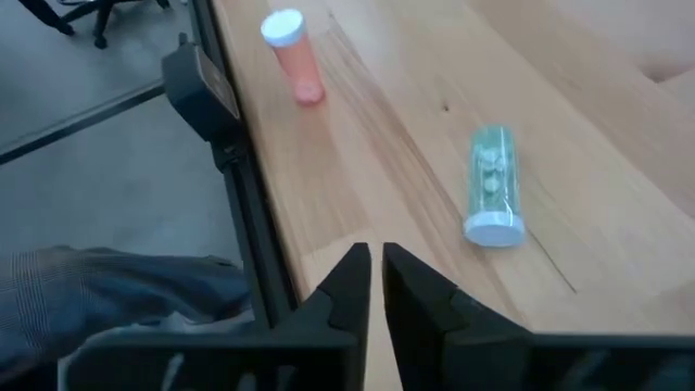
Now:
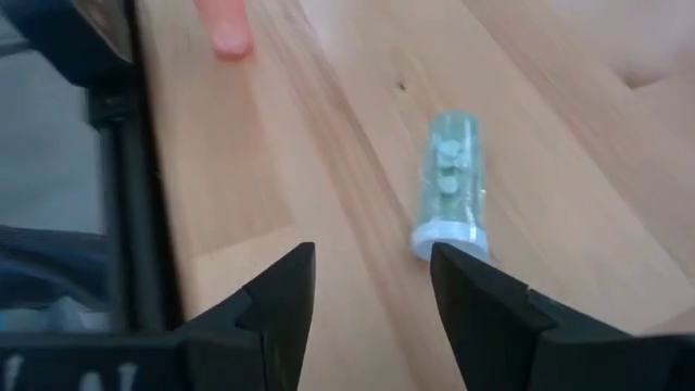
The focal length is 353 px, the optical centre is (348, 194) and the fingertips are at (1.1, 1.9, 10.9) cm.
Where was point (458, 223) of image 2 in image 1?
[499, 212]
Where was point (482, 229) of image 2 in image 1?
[519, 215]
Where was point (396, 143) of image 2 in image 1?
[445, 155]
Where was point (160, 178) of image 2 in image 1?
[268, 202]
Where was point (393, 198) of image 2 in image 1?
[447, 198]
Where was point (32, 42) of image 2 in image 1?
[180, 116]
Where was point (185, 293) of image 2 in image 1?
[298, 285]
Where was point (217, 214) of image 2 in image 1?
[314, 224]
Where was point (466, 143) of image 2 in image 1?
[502, 150]
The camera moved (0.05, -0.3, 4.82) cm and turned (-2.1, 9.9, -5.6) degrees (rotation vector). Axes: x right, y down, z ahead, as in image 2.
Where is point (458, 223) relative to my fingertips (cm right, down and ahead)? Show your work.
In image 1: (499, 212)
Lens distortion: small
Without the rotation = (499, 212) rotated by (2.1, -9.9, 5.6) degrees = (429, 209)
Disparity in x = 429 - 458 = -29 px
Pixels from centre = 429 - 348 = 81 px
Depth = (focal length * move right - pixels from centre * move ahead) / disparity = (353 * 0.05 - 81 * 4.82) / (-29) = (17.65 - 390.42) / (-29) = -372.77 / (-29) = 12.9 cm
Right of the camera = (x - centre x) * depth / focal length = (458 - 348) * 12.9 / 353 = 4.0 cm
Down from the camera = (y - centre y) * depth / focal length = (223 - 194) * 12.9 / 353 = 1.1 cm
Offset = (right, down, depth) - fingertips = (4.0, 1.1, 12.9) - (1.1, 1.9, 10.9) = (2.9, -0.8, 2.0) cm
Would closing now pinch that exact spot? no
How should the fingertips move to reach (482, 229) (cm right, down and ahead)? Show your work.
In image 1: (519, 215)
Lens distortion: small
Without the rotation = (519, 215) rotated by (2.1, -9.9, 5.6) degrees = (447, 214)
Disparity in x = 447 - 482 = -35 px
Pixels from centre = 447 - 348 = 99 px
Depth = (focal length * move right - pixels from centre * move ahead) / disparity = (353 * 0.05 - 99 * 4.82) / (-35) = (17.65 - 477.18) / (-35) = -459.53 / (-35) = 13.1 cm
Right of the camera = (x - centre x) * depth / focal length = (482 - 348) * 13.1 / 353 = 5.0 cm
Down from the camera = (y - centre y) * depth / focal length = (229 - 194) * 13.1 / 353 = 1.3 cm
Offset = (right, down, depth) - fingertips = (5.0, 1.3, 13.1) - (1.1, 1.9, 10.9) = (3.9, -0.6, 2.2) cm
Would closing now pinch that exact spot? no
